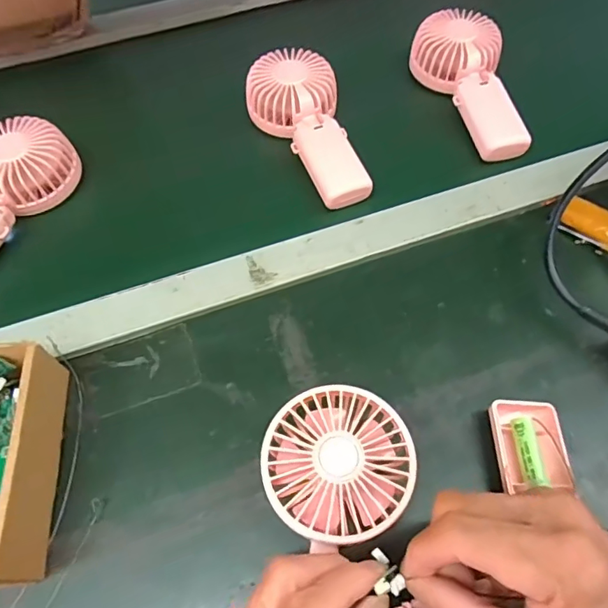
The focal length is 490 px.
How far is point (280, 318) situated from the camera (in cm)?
37.4

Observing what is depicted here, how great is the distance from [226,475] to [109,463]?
7.8cm

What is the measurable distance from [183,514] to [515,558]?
19.8 centimetres

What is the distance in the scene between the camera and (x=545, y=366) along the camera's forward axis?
0.353 m

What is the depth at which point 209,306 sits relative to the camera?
1.271ft

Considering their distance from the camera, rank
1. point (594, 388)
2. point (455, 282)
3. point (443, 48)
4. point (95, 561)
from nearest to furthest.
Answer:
point (95, 561) < point (594, 388) < point (455, 282) < point (443, 48)

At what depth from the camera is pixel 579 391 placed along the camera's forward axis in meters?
0.343

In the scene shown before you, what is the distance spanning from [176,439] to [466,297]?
0.782 ft

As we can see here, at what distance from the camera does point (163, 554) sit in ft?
0.978

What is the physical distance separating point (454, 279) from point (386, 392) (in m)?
0.111

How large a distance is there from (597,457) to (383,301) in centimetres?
17.5

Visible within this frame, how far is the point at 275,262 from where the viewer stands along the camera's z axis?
402 mm

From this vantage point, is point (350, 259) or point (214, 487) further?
point (350, 259)

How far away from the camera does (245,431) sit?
0.335 meters

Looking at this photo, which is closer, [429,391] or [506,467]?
[506,467]

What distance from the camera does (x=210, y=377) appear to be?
354mm

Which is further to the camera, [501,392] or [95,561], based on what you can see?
[501,392]

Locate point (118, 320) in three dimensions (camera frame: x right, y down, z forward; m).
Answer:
(-0.145, 0.013, 0.385)

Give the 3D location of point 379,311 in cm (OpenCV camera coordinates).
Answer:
(5.7, 0.6, 37.5)

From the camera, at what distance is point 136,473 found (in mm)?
322

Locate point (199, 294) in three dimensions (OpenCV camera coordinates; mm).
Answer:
(-83, -7, 396)

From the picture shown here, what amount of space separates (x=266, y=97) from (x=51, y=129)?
195 mm

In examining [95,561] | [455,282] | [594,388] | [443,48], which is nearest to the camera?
[95,561]
